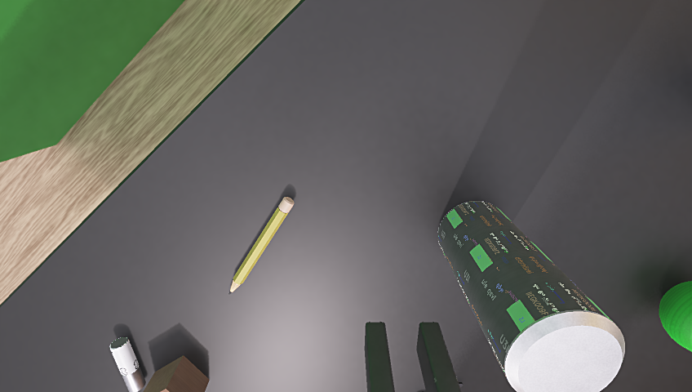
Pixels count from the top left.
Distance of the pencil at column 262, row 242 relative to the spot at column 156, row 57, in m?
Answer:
I get 0.888 m.
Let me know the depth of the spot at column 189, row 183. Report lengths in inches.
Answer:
The camera is 10.6 in from the spot at column 189, row 183.
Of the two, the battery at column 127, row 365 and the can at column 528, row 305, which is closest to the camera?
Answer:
Going with the can.
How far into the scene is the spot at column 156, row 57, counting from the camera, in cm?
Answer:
Somewhere near 95.1 cm.
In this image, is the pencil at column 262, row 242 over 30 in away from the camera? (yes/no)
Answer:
no
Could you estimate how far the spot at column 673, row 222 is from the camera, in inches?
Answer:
11.2 in.
